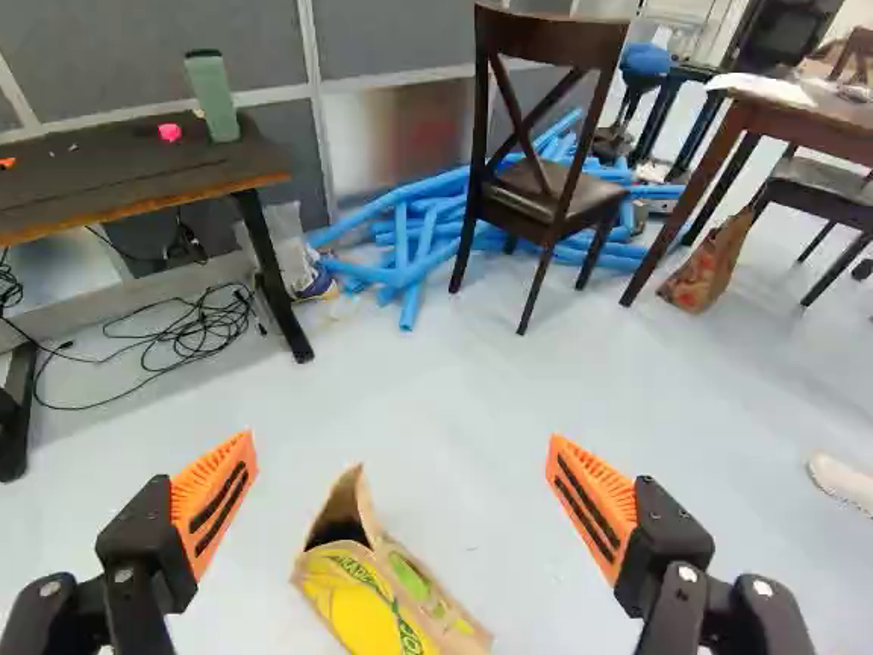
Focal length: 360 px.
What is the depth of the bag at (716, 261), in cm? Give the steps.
Real span ≈ 42.9 cm
Endpoints: (676, 305), (752, 223)
Span in the image = sqrt((752 - 676)^2 + (305 - 223)^2) = 112 px
Distance = focal length * real span / span in the image = 360 * 42.9 / 112 = 137.9 cm
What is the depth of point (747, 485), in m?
1.009
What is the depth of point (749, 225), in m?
1.418
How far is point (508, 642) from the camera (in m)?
0.778
